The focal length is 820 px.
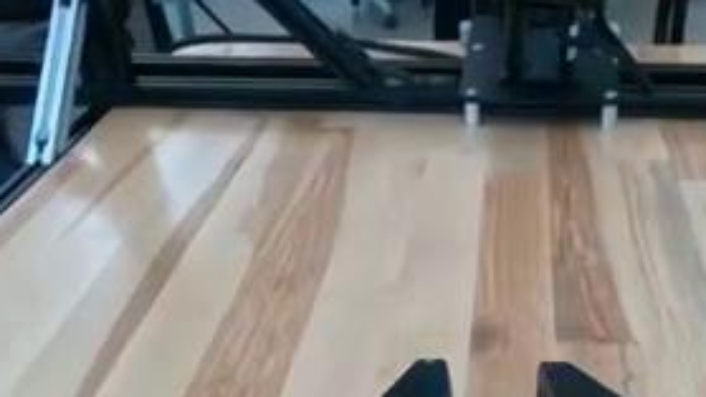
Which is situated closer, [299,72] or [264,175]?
[264,175]

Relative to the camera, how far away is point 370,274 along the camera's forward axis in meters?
0.48

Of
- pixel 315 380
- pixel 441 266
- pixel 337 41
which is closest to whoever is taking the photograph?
pixel 315 380

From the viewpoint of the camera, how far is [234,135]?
665mm

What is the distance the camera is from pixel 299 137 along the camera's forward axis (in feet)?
2.14

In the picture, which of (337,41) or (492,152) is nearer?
(492,152)

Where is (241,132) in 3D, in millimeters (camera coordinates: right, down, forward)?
(-87, -51, 665)

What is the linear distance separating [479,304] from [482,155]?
18.8cm

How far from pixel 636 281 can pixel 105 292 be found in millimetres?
302

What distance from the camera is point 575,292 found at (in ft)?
1.47

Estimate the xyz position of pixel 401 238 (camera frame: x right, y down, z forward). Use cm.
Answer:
(3.0, 2.6, 50.9)

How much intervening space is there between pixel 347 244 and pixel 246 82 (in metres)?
0.27

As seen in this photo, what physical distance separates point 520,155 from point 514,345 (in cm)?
22.3

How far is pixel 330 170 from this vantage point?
1.957 feet

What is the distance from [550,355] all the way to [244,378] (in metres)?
0.15

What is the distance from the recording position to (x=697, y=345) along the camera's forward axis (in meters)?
0.40

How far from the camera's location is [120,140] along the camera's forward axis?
2.192ft

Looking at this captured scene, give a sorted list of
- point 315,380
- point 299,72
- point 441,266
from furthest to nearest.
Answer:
point 299,72 > point 441,266 > point 315,380

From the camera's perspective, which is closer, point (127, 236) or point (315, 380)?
point (315, 380)

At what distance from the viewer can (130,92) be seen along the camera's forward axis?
0.72m

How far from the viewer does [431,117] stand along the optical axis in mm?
674

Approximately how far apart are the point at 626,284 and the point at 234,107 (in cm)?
38.4

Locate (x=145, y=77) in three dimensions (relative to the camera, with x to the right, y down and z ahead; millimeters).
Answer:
(-180, -105, 746)
